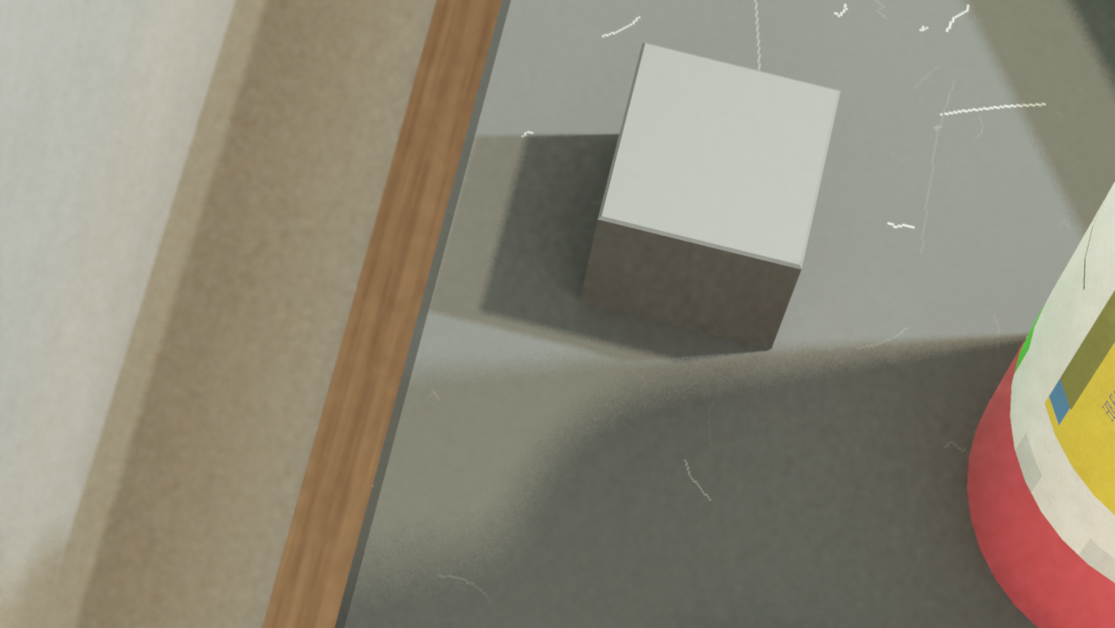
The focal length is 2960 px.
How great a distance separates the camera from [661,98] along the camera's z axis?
586 mm

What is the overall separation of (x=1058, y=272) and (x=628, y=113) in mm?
104

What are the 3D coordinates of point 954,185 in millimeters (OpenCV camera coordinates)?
(85, -27, 629)

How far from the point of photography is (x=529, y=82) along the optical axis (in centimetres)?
63.1

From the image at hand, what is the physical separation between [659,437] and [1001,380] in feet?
0.239

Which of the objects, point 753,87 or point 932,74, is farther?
point 932,74

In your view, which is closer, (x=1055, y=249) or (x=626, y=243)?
(x=626, y=243)

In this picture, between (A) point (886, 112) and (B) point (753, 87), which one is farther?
(A) point (886, 112)

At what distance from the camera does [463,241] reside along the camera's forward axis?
61.5cm

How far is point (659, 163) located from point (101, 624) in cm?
25.9

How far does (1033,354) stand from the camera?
0.550 meters

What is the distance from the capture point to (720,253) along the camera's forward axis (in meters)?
0.575

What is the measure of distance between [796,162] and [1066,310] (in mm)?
78

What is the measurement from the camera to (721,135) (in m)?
0.583

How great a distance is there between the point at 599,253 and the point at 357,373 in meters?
0.705

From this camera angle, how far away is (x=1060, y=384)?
0.530 m

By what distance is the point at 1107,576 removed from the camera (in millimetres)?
553

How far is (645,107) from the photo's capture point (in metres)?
0.585

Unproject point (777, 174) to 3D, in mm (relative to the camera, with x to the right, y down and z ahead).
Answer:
(43, -27, 581)

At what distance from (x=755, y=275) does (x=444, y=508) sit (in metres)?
0.078

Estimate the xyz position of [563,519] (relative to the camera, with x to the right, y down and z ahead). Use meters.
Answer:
(0.001, 0.041, 0.592)
